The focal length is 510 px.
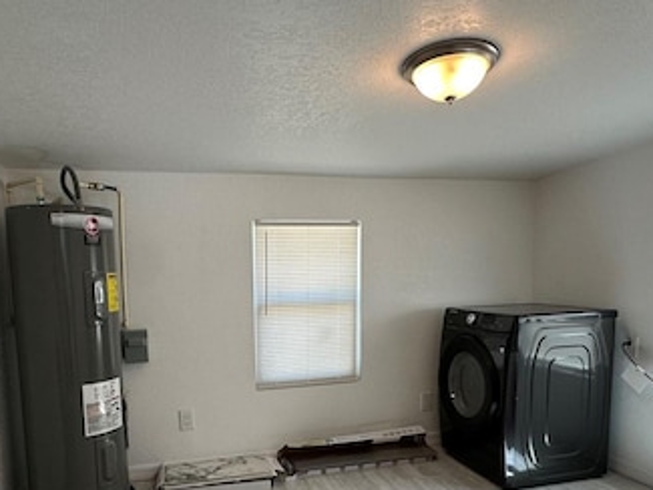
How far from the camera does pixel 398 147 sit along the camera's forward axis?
2.86m

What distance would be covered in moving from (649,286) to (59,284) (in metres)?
3.06

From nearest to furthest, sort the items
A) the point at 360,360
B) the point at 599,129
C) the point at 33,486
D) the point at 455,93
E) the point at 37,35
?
the point at 37,35 → the point at 455,93 → the point at 33,486 → the point at 599,129 → the point at 360,360

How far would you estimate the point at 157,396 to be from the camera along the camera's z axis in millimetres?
2976

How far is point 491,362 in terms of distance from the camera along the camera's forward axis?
2904 millimetres

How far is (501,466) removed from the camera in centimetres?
279

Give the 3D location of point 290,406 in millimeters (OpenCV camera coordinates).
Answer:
(-254, 1104, 3269)

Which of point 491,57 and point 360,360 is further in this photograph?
point 360,360

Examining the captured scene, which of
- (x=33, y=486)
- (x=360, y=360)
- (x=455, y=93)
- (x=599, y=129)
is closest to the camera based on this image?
(x=455, y=93)

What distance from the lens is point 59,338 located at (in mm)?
2271

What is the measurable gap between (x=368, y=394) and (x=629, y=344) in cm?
159

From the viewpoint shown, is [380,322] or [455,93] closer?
[455,93]

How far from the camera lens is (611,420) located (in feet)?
10.1

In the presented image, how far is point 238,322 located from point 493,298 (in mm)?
1881

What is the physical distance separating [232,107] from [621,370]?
2.62 metres

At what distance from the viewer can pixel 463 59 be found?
170 cm

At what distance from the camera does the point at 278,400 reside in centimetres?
325

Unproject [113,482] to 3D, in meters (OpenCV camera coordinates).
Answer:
(-1.10, 1.22, 2.36)

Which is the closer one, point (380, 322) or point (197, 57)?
point (197, 57)

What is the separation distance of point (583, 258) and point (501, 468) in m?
1.47

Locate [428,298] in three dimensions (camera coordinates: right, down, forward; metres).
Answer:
(0.71, 0.42, 3.66)

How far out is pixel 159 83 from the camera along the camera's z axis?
6.11 ft

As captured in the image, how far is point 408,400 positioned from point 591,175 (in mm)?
1835
